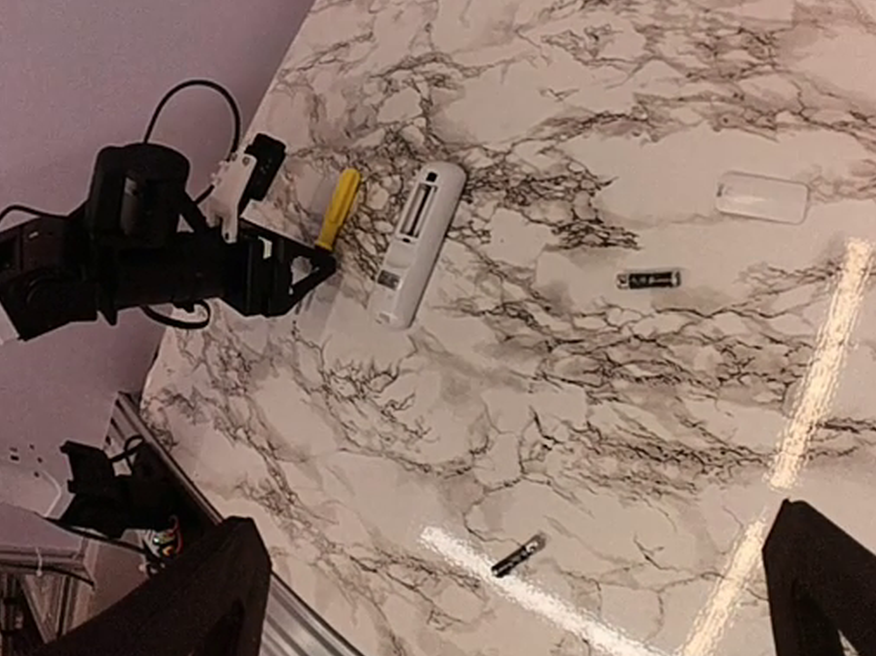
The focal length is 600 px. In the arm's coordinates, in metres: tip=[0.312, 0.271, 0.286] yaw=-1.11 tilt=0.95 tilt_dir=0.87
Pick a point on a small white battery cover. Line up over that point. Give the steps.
Small white battery cover: at (755, 196)
Where the gripper would land: (737, 487)
Error right in the picture ≈ 0.033 m
Error up in the picture ≈ 0.180 m
Picture right, in the arm's axes = (cos(yaw), sin(yaw)) = (cos(-1.11), sin(-1.11)) = (0.445, -0.896)
Picture up, in the arm's axes = (-sin(yaw), cos(yaw)) = (0.896, 0.445)
Move = error right · picture right + error up · picture up = 0.033 · (0.445, -0.896) + 0.180 · (0.896, 0.445) = (0.176, 0.051) m
Target = tip + move = (0.312, 0.271) + (0.176, 0.051) = (0.488, 0.322) m
Length of the move = √(0.176² + 0.051²) = 0.183 m
Lined up before moving (within 0.02 m)? 0.183 ≥ 0.02, so no
